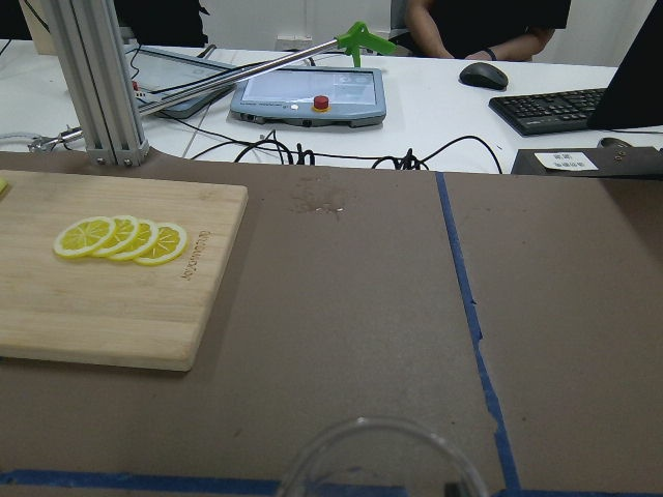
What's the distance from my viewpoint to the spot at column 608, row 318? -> Roughly 44.1 cm.
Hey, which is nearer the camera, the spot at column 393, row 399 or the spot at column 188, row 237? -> The spot at column 393, row 399 is nearer the lens.
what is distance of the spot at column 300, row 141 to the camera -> Estimated at 86.7 cm.
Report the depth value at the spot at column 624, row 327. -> The spot at column 624, row 327 sits about 43.3 cm away.
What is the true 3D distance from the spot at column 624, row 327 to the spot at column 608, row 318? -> I'd say 1.4 cm.
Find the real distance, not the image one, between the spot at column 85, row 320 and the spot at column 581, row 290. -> It comes to 45.3 cm.
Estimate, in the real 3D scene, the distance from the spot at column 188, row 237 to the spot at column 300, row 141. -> The distance is about 44.0 cm.
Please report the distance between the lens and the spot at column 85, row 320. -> 39.5 cm from the camera.
